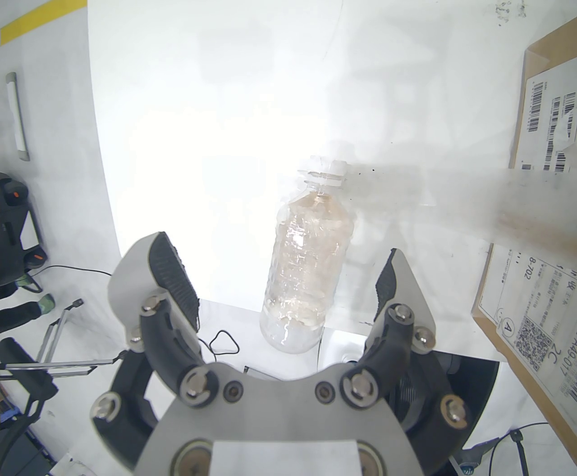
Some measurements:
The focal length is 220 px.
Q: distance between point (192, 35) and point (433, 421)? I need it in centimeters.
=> Around 31.1 centimeters.
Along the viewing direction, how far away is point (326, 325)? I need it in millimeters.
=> Around 262 millimeters.
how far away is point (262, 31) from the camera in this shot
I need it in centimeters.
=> Around 17.8 centimeters.
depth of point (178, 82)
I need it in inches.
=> Around 8.3 inches.
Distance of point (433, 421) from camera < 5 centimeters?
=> No.
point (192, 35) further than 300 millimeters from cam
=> No.
